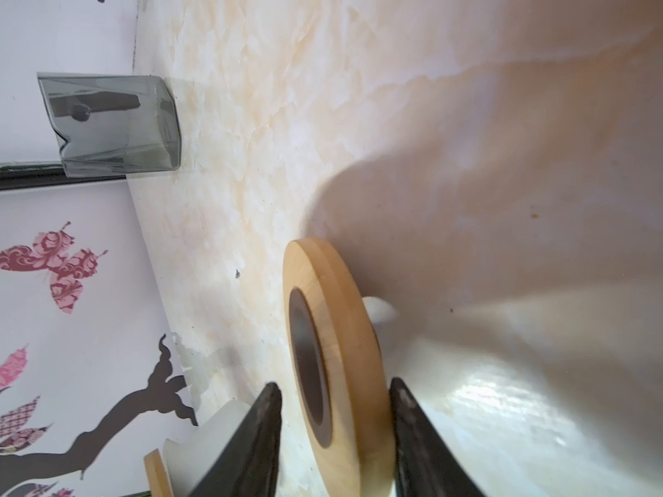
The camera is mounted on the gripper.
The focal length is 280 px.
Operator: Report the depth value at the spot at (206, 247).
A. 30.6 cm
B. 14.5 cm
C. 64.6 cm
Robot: A
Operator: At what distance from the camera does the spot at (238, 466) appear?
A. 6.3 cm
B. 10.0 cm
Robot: A
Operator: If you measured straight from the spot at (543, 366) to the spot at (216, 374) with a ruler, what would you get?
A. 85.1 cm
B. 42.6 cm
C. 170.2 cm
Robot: B
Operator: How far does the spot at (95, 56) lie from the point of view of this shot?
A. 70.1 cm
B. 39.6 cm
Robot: B
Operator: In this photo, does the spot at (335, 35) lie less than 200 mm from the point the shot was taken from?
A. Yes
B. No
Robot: A
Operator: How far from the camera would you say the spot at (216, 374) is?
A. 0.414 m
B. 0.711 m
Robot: A
